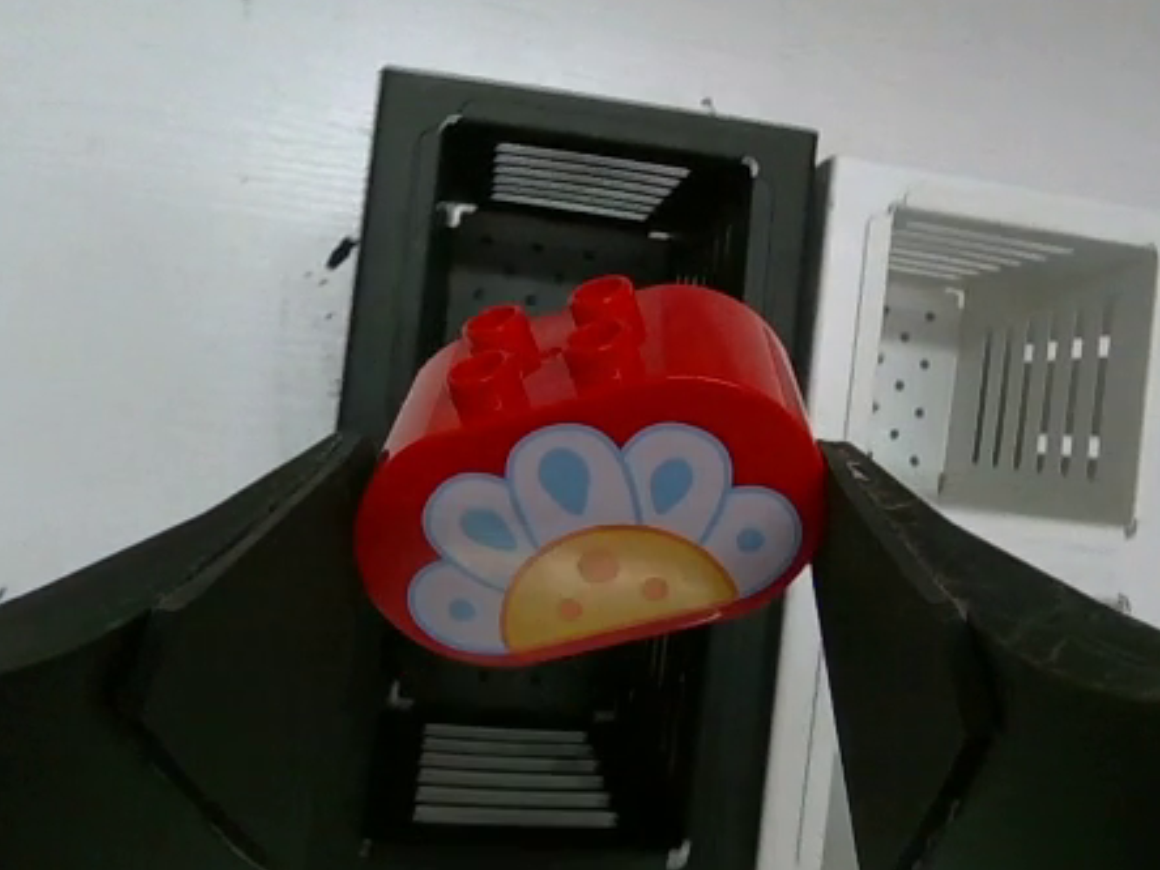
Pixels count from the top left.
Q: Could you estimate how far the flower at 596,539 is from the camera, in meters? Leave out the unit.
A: 0.135
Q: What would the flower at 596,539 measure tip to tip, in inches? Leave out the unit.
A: 1.8
